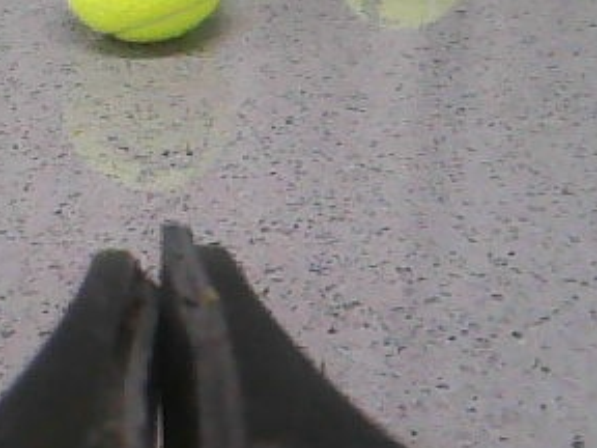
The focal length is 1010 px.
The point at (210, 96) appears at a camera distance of 34.4 cm.
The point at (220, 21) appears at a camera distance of 40.2 cm.
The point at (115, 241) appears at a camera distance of 26.9 cm.
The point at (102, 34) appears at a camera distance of 38.8 cm.
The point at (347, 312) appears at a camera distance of 24.9 cm.
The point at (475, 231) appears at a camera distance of 28.0 cm.
